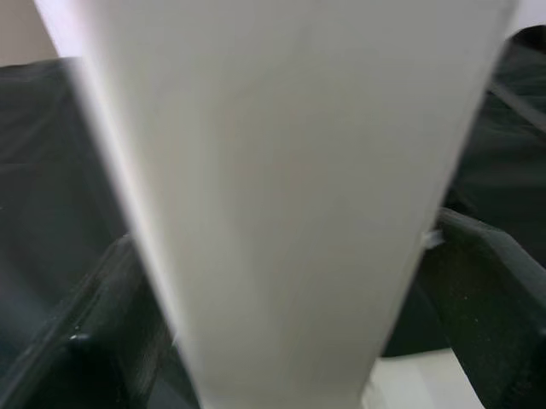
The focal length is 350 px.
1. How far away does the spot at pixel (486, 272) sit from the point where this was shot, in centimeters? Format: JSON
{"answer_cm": 6.4}
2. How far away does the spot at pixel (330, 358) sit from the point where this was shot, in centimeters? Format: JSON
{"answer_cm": 7.0}
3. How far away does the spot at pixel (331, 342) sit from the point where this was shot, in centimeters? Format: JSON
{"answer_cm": 6.7}
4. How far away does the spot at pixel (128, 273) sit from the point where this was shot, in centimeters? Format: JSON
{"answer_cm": 6.3}
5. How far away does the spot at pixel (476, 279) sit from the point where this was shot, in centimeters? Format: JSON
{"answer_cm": 6.7}
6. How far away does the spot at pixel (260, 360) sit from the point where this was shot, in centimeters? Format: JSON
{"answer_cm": 6.8}
